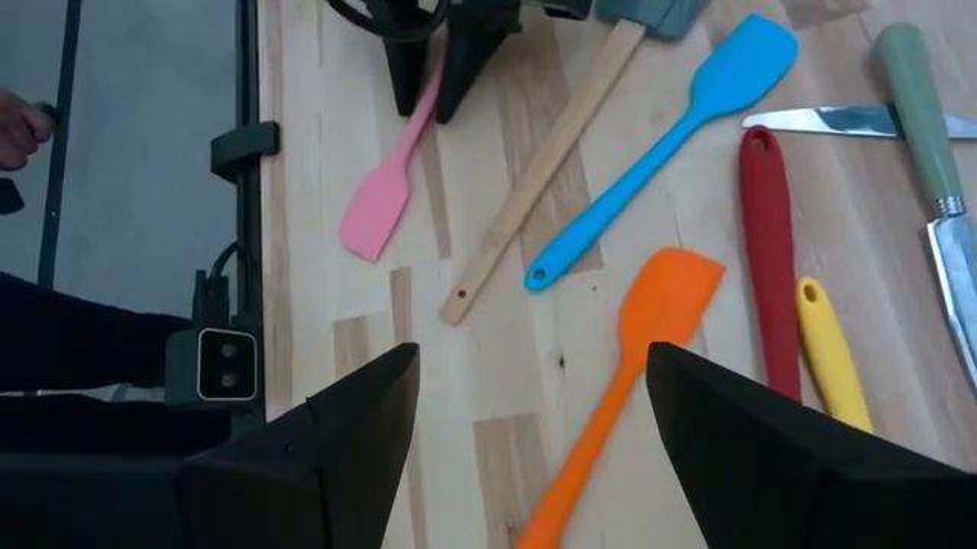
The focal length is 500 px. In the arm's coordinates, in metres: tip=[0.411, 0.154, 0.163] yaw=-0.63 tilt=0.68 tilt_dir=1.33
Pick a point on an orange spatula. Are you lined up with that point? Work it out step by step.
Orange spatula: pixel (622, 375)
Spot straight below the gripper: (598, 388)
Error right in the image ≈ 0.012 m
Error up in the image ≈ 0.007 m
Image right, in the arm's axes = (cos(yaw), sin(yaw)) = (cos(-0.63), sin(-0.63)) = (0.808, -0.589)
Image up, in the arm's axes = (-sin(yaw), cos(yaw)) = (0.589, 0.808)
Move = error right * image right + error up * image up = 0.012 * (0.808, -0.589) + 0.007 * (0.589, 0.808) = (0.014, -0.001) m
Goal = tip + move = (0.411, 0.154) + (0.014, -0.001) = (0.425, 0.153) m
Length of the move = sqrt(0.014^2 + (-0.001)^2) = 0.014 m
Lined up (within 0.02 m)? 0.014 < 0.02, so yes
